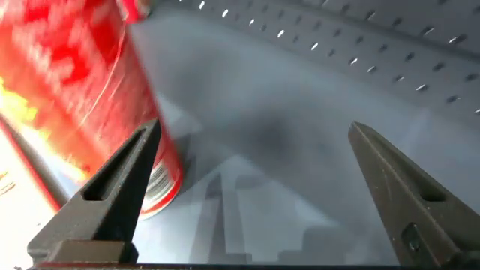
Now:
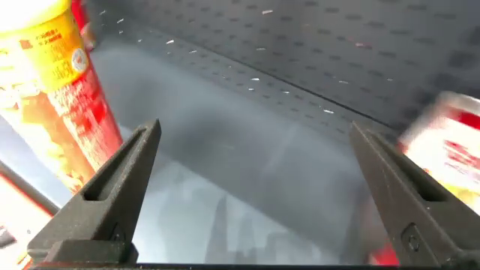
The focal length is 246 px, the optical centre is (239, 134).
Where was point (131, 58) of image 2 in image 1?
[190, 24]
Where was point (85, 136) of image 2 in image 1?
[78, 88]
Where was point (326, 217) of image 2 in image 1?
out of view
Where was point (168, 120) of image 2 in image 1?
[230, 97]
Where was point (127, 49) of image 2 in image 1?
[186, 16]
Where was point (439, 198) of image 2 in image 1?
on the gripper
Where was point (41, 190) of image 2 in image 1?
[62, 177]
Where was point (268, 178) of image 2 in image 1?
hidden
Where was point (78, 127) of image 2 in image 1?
[58, 63]
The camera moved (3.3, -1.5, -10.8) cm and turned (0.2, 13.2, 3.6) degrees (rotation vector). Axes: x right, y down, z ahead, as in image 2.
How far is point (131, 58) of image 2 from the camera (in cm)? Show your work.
Match in image 1: (190, 24)
Lens distortion: small
Corrected for the turn = (190, 24) rotated by (-0.2, -13.2, -3.6) degrees = (120, 22)
Parallax in y = 22 - 58 = -36 px
Pixels from centre = 22 - 134 = -112 px
Depth = (focal length · move down - pixels from centre · move ahead) / parallax = (246 · (-1.5) - (-112) · (-10.8)) / (-36) = (-369 - 1209.6) / (-36) = -1578.6 / (-36) = 43.8 cm
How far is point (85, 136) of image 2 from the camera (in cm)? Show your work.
Match in image 1: (78, 88)
Lens distortion: small
Corrected for the turn = (78, 88) rotated by (-0.2, -13.2, -3.6) degrees = (-23, 94)
Parallax in x = -23 - 85 = -108 px
Pixels from centre = -23 - 239 = -262 px
Depth = (focal length · move right - pixels from centre · move ahead) / parallax = (246 · 3.3 - (-262) · (-10.8)) / (-108) = (811.8 - 2829.6) / (-108) = -2017.8 / (-108) = 18.7 cm
